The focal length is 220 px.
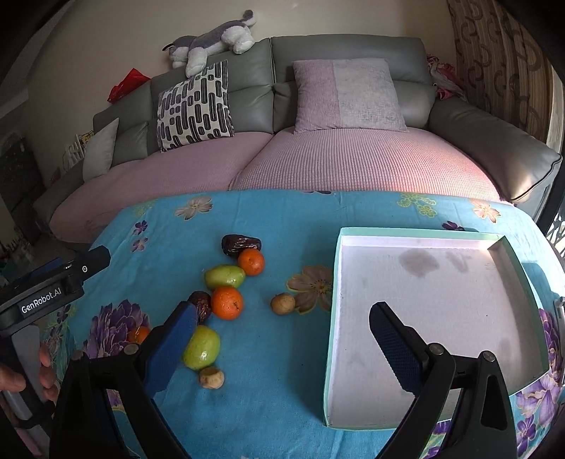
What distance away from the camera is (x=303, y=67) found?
663mm

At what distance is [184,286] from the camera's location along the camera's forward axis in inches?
11.17

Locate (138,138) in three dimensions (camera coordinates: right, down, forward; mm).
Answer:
(-880, -642, 1011)

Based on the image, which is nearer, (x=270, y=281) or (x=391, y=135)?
(x=270, y=281)

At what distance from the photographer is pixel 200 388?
0.178m

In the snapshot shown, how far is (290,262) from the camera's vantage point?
292 mm

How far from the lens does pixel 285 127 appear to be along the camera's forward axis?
2.870 ft

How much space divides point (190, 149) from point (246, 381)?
0.840 metres

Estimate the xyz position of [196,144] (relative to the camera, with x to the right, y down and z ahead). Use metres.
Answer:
(-0.356, -0.413, 0.794)

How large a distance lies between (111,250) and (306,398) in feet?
1.521

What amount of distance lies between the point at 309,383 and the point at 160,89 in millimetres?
1494

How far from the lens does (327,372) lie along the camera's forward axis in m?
0.156

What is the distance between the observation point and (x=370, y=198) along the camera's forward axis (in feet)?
1.187

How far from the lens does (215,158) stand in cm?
65.2

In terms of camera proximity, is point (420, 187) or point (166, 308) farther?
point (420, 187)

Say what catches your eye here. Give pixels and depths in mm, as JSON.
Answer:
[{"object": "teal tray", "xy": [337, 300], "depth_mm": 211}]

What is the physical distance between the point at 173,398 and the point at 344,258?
273 millimetres

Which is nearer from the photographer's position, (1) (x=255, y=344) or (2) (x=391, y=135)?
(1) (x=255, y=344)
